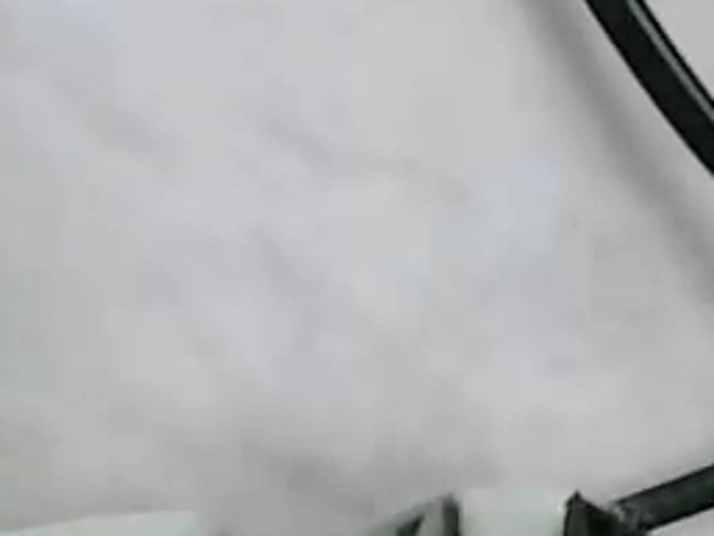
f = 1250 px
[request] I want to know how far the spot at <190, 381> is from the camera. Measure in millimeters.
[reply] 162 mm
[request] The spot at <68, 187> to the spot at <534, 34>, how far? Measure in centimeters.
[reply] 6.1 cm
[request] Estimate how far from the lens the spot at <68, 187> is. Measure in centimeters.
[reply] 16.3 cm
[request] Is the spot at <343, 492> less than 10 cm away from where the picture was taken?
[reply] no
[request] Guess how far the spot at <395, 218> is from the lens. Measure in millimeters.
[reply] 153 mm
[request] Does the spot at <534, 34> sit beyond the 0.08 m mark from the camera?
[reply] yes
